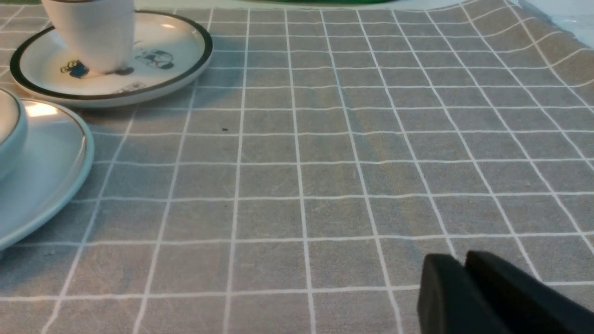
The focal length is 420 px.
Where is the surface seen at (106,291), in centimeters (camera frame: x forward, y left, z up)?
(24.8, 11.7, -6.8)

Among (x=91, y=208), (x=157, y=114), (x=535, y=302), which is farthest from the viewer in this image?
(x=157, y=114)

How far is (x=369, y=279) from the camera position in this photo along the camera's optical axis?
10.23 inches

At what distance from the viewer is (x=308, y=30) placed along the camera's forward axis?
0.520m

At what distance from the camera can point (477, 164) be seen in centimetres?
34.4

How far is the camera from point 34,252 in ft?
0.875

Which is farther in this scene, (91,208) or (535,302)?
(91,208)

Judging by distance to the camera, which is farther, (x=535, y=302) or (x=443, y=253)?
(x=443, y=253)

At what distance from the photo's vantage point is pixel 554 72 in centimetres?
46.2

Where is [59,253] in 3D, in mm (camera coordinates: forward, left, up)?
(266, 155, -50)

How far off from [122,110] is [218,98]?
0.087 meters

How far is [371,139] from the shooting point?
0.364 meters

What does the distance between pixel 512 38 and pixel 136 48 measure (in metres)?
0.434

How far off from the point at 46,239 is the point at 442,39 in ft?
1.509

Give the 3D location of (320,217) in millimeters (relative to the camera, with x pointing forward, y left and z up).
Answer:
(296, -11, -30)

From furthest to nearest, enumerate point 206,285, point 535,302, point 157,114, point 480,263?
point 157,114, point 206,285, point 480,263, point 535,302

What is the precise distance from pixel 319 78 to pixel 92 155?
23.0cm

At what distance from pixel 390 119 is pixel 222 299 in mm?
226

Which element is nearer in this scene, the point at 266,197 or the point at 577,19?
the point at 266,197

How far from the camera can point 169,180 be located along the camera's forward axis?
1.047 feet

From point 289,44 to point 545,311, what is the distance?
0.447 m

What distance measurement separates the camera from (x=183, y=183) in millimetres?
316

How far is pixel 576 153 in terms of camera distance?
359mm
